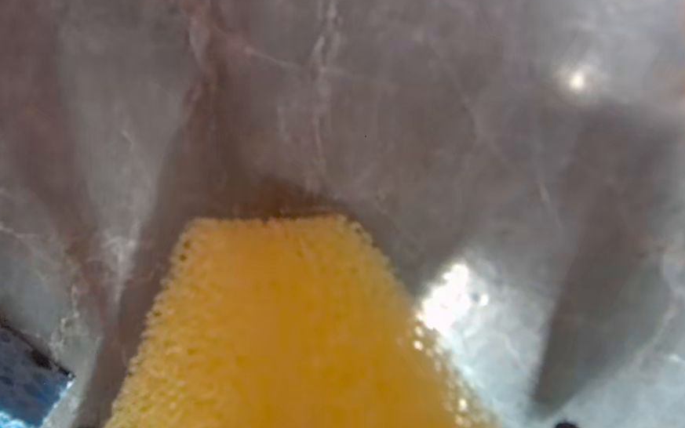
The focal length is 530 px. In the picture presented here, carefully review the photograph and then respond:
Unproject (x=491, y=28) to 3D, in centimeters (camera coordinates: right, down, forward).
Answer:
(2.0, -2.4, 7.2)

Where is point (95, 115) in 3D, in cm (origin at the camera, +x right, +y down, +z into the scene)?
(-4.1, -1.6, 8.5)

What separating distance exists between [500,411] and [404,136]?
58 mm

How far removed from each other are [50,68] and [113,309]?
1.86 inches

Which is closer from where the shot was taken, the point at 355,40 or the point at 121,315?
the point at 355,40

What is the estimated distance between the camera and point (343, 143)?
3.26 inches

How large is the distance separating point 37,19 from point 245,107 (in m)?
0.035

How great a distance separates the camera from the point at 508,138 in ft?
0.261

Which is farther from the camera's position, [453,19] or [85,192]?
[85,192]

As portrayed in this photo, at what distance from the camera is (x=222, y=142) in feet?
0.279

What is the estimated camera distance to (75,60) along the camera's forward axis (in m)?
0.081

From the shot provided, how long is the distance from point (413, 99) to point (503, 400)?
0.197 ft

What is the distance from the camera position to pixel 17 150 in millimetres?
91

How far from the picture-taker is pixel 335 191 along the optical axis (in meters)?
0.087

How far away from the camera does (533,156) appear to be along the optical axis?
0.081 m

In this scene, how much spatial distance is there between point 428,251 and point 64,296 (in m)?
0.074

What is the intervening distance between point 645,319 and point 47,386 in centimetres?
11.8

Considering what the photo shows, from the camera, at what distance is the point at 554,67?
2.89 inches

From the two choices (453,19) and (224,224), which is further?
(224,224)

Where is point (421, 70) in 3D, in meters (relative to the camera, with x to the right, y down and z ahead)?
(0.011, -0.020, 0.076)

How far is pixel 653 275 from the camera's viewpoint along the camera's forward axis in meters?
0.089
